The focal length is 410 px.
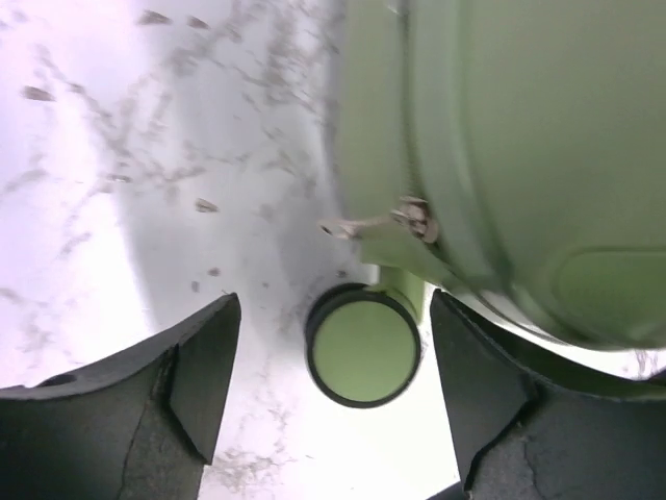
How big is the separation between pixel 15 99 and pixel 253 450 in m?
0.205

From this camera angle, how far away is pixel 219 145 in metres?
0.207

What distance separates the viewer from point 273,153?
0.217 metres

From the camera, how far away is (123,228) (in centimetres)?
19.4

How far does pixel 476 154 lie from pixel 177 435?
96 mm

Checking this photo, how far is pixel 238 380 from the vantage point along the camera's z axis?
21.8 cm

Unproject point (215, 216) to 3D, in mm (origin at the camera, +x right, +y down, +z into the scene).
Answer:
(-63, -18, 209)

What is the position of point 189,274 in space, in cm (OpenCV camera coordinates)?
(-7.5, 1.1, 20.6)

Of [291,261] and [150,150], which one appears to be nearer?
[150,150]

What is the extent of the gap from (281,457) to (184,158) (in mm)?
171

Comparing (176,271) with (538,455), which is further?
(176,271)

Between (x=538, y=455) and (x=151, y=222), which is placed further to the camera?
(x=151, y=222)

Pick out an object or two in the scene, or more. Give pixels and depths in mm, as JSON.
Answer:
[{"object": "green-faced caster", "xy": [364, 347], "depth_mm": 182}]

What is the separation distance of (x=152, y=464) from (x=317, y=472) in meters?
0.183

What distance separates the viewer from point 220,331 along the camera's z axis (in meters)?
0.125

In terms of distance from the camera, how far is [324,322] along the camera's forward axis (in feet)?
0.587

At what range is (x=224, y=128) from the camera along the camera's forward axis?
207mm

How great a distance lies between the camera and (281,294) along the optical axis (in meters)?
0.224
